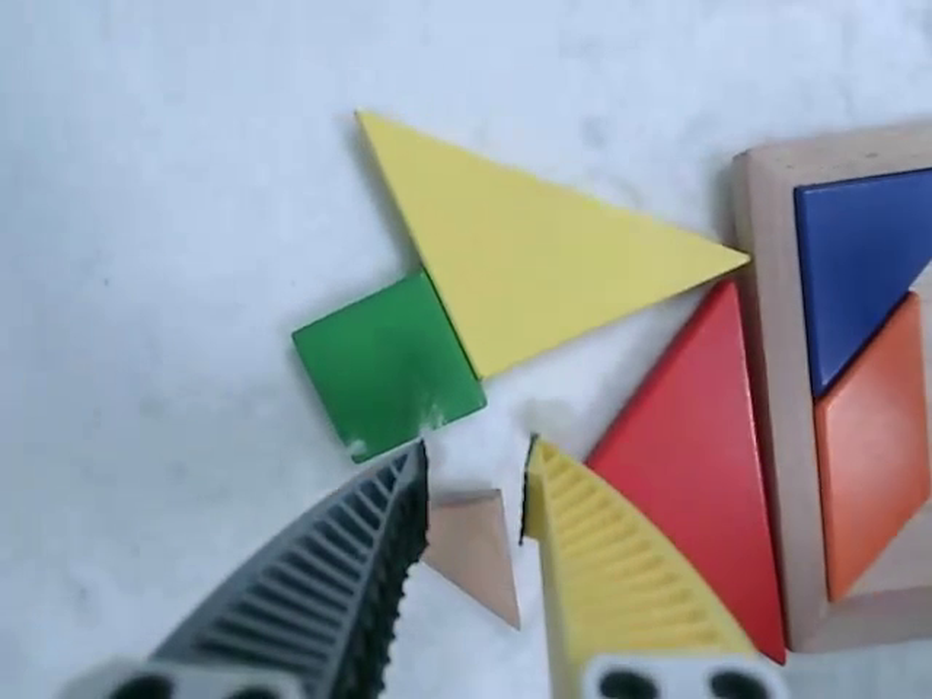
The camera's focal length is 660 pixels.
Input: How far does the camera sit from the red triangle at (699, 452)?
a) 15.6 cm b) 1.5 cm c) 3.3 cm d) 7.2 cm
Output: a
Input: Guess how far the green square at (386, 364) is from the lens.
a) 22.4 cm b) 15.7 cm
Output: b
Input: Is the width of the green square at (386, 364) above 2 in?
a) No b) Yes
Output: a
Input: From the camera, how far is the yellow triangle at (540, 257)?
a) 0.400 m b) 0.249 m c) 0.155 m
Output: c
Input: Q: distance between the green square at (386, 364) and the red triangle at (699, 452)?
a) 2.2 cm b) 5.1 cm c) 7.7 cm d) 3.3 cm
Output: c
